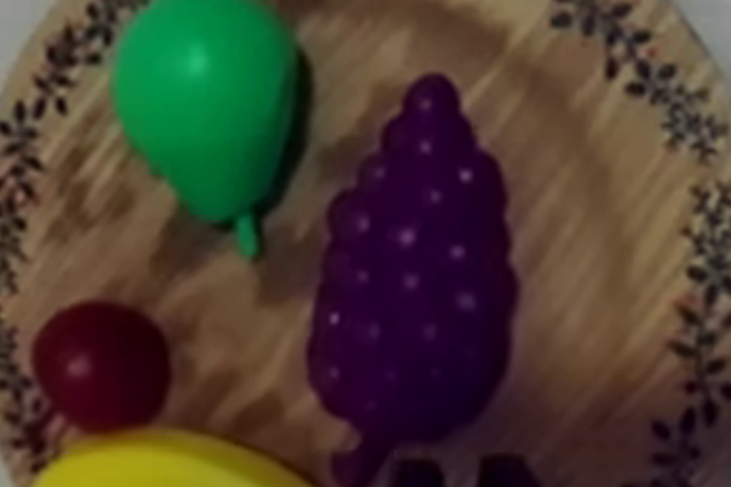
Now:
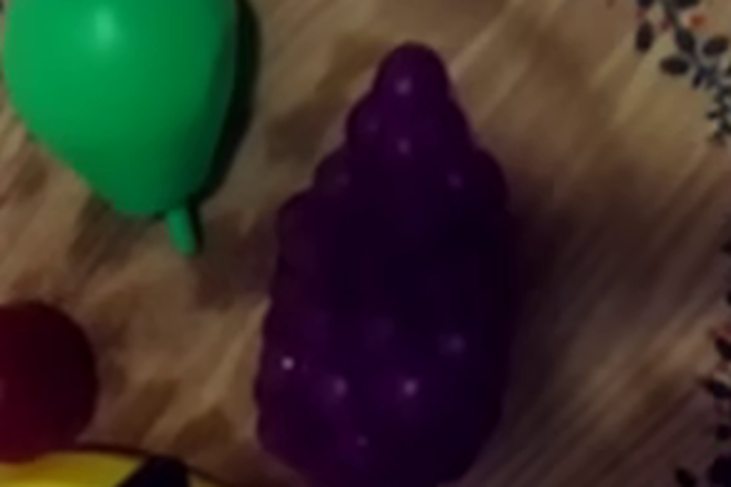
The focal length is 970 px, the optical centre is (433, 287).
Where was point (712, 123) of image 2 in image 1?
[666, 132]
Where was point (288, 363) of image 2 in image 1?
[335, 318]
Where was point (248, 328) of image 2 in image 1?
[299, 322]
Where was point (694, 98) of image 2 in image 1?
[652, 113]
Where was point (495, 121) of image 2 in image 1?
[498, 141]
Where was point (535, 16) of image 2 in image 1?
[527, 56]
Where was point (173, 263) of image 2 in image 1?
[239, 267]
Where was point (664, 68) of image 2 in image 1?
[628, 91]
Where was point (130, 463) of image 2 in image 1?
[197, 434]
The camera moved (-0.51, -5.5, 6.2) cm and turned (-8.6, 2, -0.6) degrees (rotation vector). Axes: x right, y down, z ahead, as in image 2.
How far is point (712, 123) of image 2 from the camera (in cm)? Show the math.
Same point in image 1: (666, 132)
Lens distortion: too large to triangulate
Estimated depth ~ 24.7 cm
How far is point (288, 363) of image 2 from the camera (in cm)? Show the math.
Same point in image 1: (335, 318)
Lens distortion: small
Without the rotation = (335, 318) rotated by (8.6, -2, 0.6) degrees = (300, 170)
Parallax in y = 170 - 363 = -193 px
Pixels from centre = 170 - 287 = -117 px
Depth = (focal length * move down - pixels from centre * move ahead) / parallax = (970 * (-5.5) - (-117) * 6.2) / (-193) = (-5335 - (-725.4)) / (-193) = -4609.6 / (-193) = 23.9 cm
